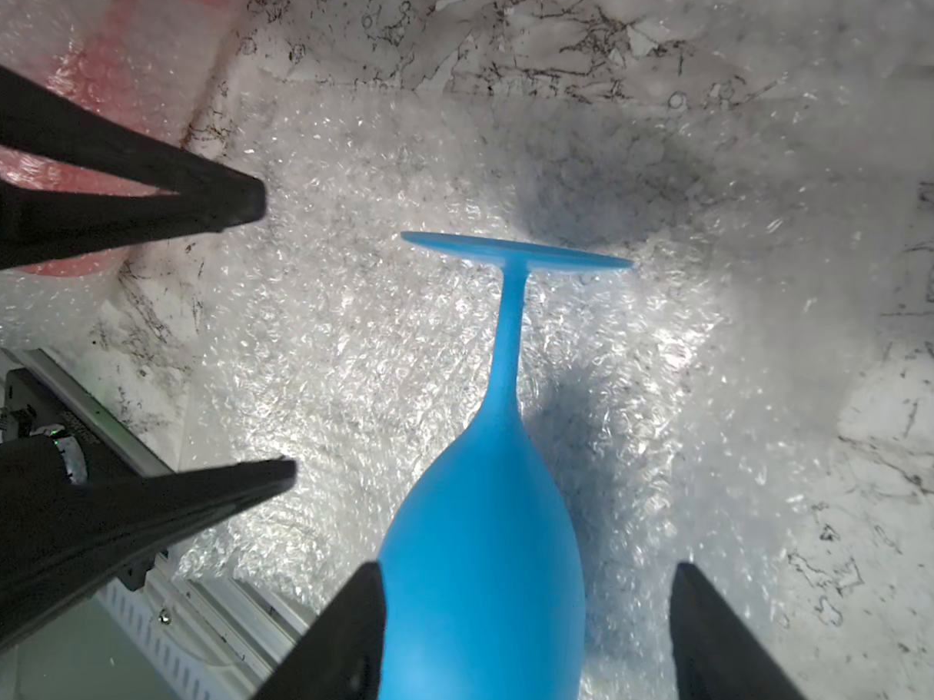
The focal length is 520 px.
How far off is the bubble wrap at <689, 361> from whoever took this picture (inches)? Digits only.
8
What's the left-right separation from the fingertips to the bubble wrap at <689, 361> (inches)?
right 2
